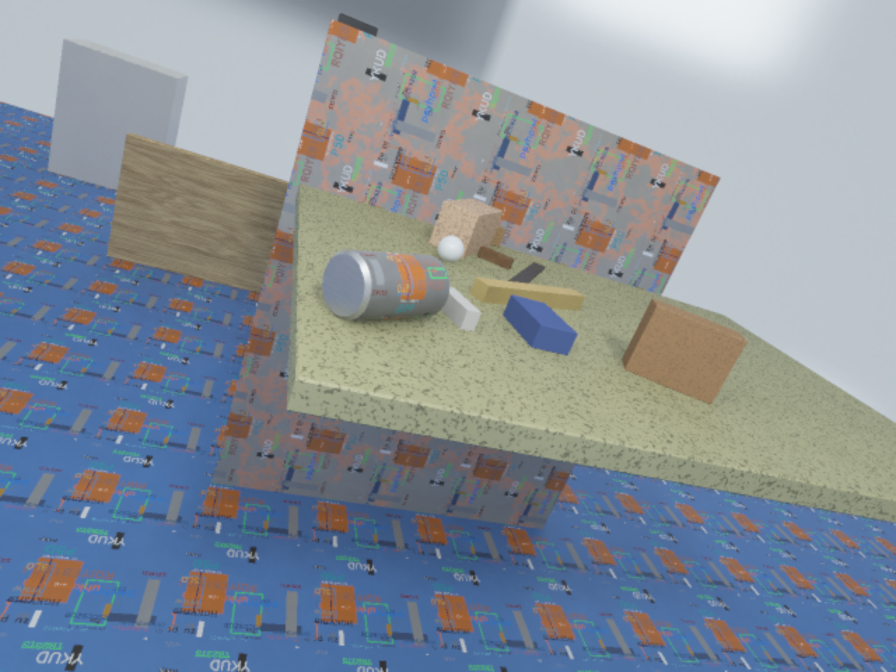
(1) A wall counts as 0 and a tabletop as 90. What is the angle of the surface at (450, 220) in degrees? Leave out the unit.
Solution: 0
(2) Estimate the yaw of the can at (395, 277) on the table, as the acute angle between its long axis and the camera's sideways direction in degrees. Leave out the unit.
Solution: 49
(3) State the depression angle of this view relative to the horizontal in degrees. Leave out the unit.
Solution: 20
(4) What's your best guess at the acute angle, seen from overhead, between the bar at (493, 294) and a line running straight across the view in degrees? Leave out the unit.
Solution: 39
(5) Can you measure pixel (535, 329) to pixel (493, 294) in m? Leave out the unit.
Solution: 0.123
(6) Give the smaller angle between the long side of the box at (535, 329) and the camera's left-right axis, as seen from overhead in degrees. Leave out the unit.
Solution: 73
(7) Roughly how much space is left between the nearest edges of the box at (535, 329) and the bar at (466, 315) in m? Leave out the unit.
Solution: 0.069
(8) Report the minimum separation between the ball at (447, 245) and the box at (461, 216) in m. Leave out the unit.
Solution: 0.042
